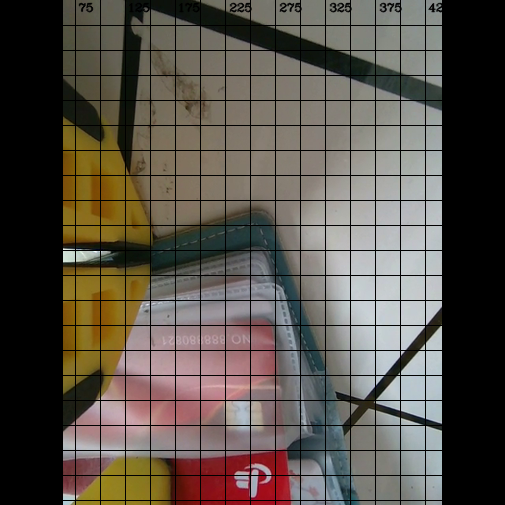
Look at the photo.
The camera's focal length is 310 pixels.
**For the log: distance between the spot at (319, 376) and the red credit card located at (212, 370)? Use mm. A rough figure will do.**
About 41 mm

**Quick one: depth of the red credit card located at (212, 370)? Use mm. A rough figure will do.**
About 87 mm

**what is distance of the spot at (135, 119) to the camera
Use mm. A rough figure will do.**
About 76 mm

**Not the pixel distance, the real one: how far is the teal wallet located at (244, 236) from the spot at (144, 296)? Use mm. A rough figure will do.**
About 33 mm

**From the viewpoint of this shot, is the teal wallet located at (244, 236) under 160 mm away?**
Yes

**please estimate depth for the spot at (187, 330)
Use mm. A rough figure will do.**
About 87 mm

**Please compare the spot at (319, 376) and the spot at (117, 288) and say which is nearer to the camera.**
The spot at (117, 288)

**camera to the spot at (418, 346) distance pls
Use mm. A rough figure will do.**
About 101 mm

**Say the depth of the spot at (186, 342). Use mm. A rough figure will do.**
About 87 mm

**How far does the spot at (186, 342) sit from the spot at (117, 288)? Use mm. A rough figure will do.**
About 27 mm

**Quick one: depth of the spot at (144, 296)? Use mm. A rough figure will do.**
About 88 mm

